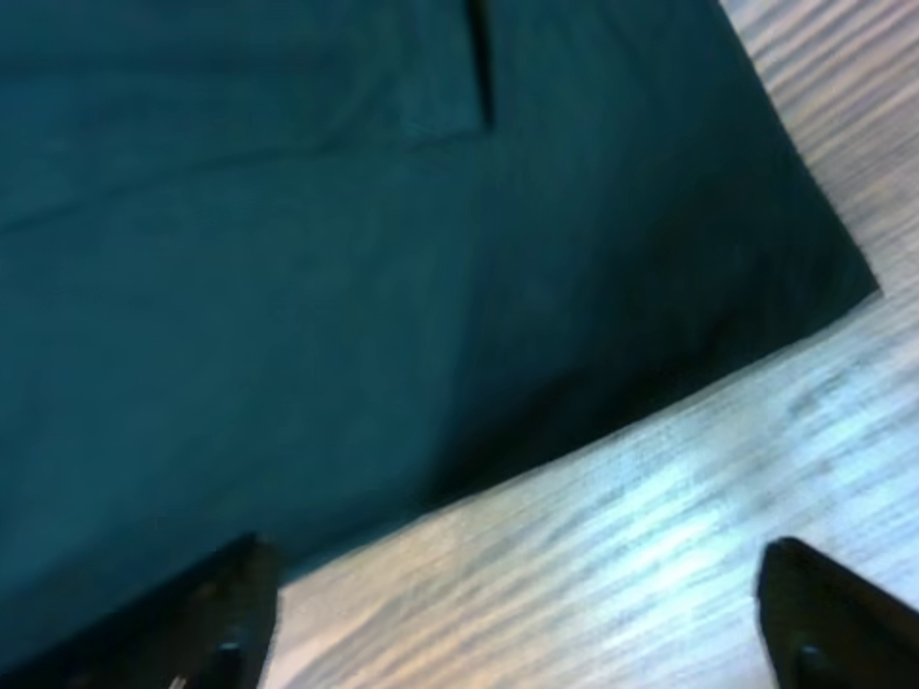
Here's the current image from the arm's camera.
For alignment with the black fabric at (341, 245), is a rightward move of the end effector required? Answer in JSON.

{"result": false}

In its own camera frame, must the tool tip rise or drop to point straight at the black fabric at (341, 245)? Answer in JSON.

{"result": "up"}

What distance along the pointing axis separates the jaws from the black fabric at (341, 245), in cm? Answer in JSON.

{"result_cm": 9.5}

